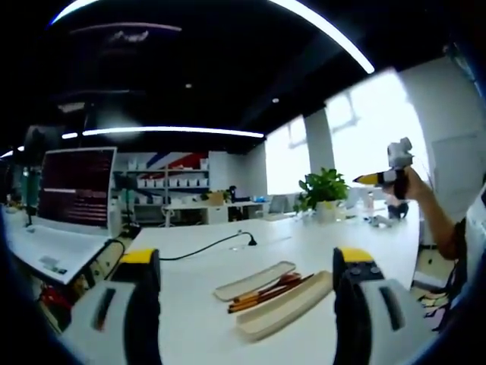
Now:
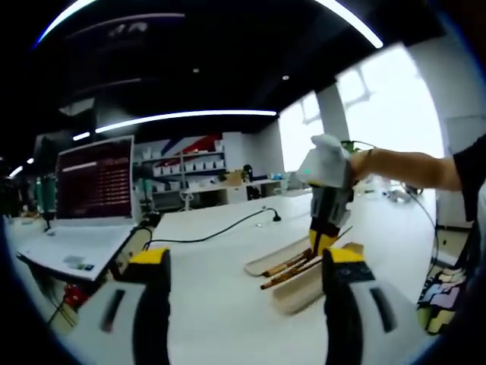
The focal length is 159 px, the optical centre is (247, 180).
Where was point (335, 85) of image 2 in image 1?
[323, 110]
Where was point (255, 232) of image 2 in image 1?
[230, 255]
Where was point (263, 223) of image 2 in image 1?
[237, 247]
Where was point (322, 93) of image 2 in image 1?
[310, 117]
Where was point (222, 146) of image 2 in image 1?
[207, 164]
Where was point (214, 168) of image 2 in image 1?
[197, 186]
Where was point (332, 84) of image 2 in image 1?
[321, 109]
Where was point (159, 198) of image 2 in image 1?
[140, 211]
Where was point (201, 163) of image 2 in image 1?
[185, 180]
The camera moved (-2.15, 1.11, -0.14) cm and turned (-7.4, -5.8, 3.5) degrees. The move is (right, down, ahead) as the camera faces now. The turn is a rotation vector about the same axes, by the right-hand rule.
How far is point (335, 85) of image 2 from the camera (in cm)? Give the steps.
Match in image 1: (323, 110)
Lens distortion: too large to triangulate
Depth by eye: about 236.9 cm
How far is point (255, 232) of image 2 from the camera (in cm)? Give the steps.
Match in image 1: (230, 255)
Lens distortion: too large to triangulate
Depth by eye: about 56.1 cm
